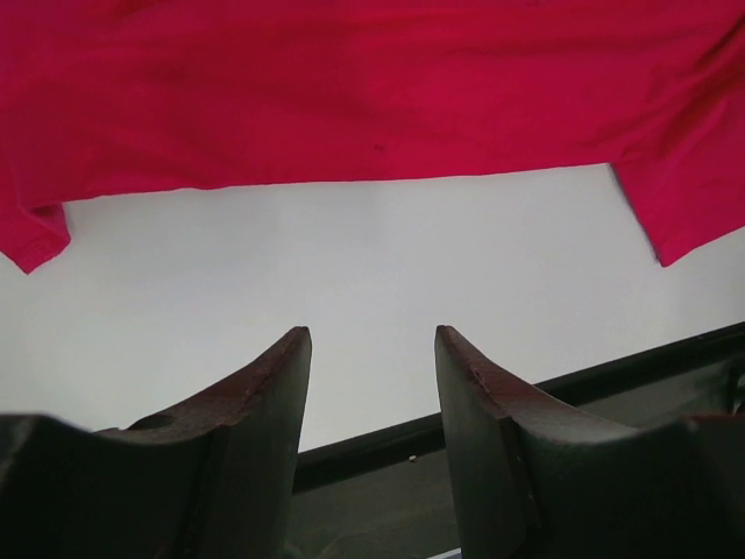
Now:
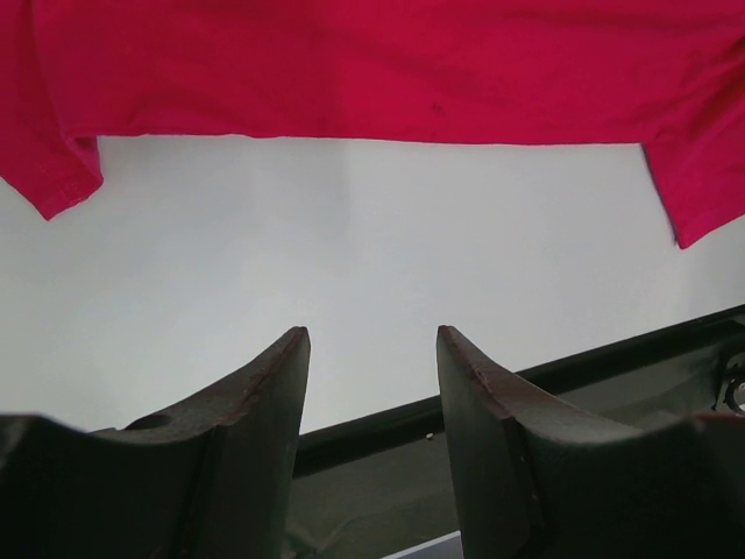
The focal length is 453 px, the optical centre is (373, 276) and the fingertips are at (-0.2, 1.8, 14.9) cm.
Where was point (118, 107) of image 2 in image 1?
[73, 176]
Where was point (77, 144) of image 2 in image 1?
[34, 214]
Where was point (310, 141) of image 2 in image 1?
[260, 187]
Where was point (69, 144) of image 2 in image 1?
[26, 214]
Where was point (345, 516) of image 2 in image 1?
[335, 535]
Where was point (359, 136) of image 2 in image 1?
[306, 180]
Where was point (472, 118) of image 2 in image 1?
[419, 154]
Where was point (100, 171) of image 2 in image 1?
[67, 230]
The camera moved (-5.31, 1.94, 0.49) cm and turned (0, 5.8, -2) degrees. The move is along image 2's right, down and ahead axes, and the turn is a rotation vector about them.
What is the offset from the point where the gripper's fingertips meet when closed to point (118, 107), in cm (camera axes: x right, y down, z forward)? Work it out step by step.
Match in image 1: (73, 176)
Lens distortion: small
Corrected for the turn = (73, 176) rotated by (0, -5.8, 2) degrees = (6, 156)
Parallax in x = 6 - 118 = -112 px
Pixels from centre = 6 - 373 = -367 px
Depth = (focal length * move right - pixels from centre * move ahead) / parallax = (453 * (-5.31) - (-367) * 0.49) / (-112) = (-2405.43 - (-179.83)) / (-112) = -2225.6 / (-112) = 19.9 cm
Right of the camera = (x - centre x) * depth / focal length = (118 - 373) * 19.9 / 453 = -11.2 cm
Down from the camera = (y - centre y) * depth / focal length = (107 - 276) * 19.9 / 453 = -7.4 cm
Offset = (right, down, depth) - fingertips = (-11.2, -7.4, 19.9) - (-0.2, 1.8, 14.9) = (-11.0, -9.2, 5.0) cm
Between the fingers? no
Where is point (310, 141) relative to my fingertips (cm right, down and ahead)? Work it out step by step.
Match in image 1: (260, 187)
Lens distortion: small
Corrected for the turn = (260, 187) rotated by (0, -5.8, 2) degrees = (213, 179)
Parallax in x = 213 - 310 = -97 px
Pixels from centre = 213 - 373 = -160 px
Depth = (focal length * move right - pixels from centre * move ahead) / parallax = (453 * (-5.31) - (-160) * 0.49) / (-97) = (-2405.43 - (-78.4)) / (-97) = -2327.03 / (-97) = 24.0 cm
Right of the camera = (x - centre x) * depth / focal length = (310 - 373) * 24.0 / 453 = -3.3 cm
Down from the camera = (y - centre y) * depth / focal length = (141 - 276) * 24.0 / 453 = -7.2 cm
Offset = (right, down, depth) - fingertips = (-3.3, -7.2, 24.0) - (-0.2, 1.8, 14.9) = (-3.1, -9.0, 9.1) cm
Between the fingers? no
